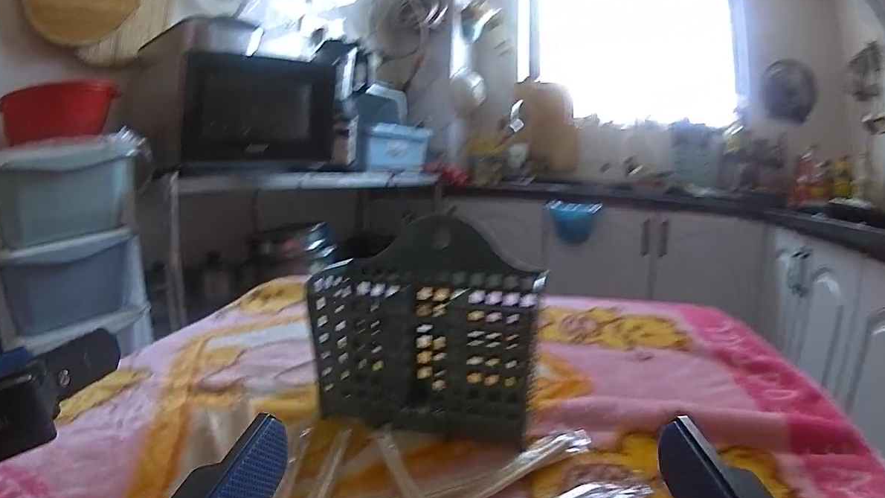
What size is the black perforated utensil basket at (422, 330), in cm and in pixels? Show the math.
Physical span ≈ 17.4 cm
Edge pixels: (407, 428), (434, 216)
Span in the image = √((434 − 407)² + (428 − 216)²) = 214 px
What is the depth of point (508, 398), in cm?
32.1
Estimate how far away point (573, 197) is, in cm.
160.3
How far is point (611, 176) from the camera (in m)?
2.072
